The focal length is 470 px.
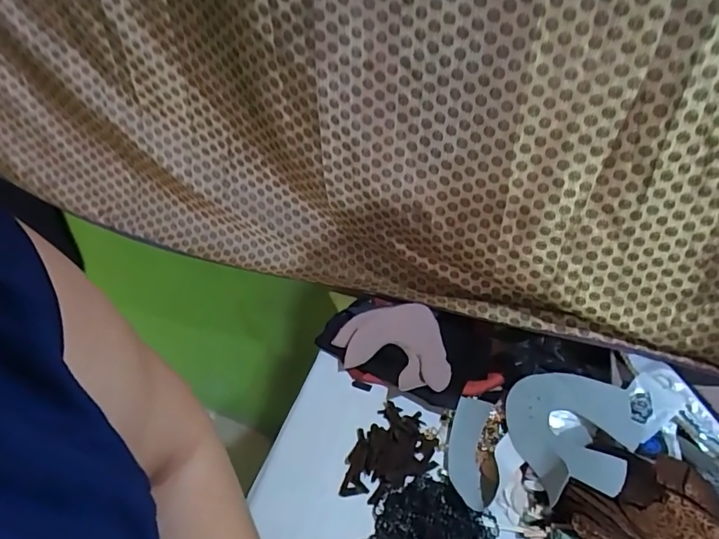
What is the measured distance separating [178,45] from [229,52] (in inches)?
4.43

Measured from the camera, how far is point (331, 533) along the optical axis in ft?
1.91

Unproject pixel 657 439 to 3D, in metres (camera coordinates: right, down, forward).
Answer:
(0.420, 0.240, 0.670)

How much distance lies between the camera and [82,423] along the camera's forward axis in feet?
0.83

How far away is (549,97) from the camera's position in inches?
23.53

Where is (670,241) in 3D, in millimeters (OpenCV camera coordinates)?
(431, -39, 656)

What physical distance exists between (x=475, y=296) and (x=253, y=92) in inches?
20.80

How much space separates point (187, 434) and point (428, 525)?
1.108 ft

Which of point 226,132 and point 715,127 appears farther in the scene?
point 226,132

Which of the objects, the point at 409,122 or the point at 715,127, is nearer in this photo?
the point at 715,127

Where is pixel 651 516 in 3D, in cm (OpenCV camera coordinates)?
(35.0, 29.5, 56.7)

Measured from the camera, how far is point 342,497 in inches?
24.26

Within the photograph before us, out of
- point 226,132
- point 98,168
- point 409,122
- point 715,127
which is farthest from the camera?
point 98,168

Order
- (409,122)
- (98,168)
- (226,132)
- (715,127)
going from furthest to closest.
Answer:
(98,168) → (226,132) → (409,122) → (715,127)

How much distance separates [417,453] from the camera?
0.67m

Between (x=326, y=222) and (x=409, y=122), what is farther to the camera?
(x=326, y=222)

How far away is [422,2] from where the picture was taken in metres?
0.60

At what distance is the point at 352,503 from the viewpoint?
612 mm

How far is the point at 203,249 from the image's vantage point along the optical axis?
3.270 feet

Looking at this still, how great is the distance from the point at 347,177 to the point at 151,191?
0.48 meters

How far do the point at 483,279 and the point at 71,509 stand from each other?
0.72m

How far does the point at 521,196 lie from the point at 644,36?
0.24 metres

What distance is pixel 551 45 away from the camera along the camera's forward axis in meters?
0.56
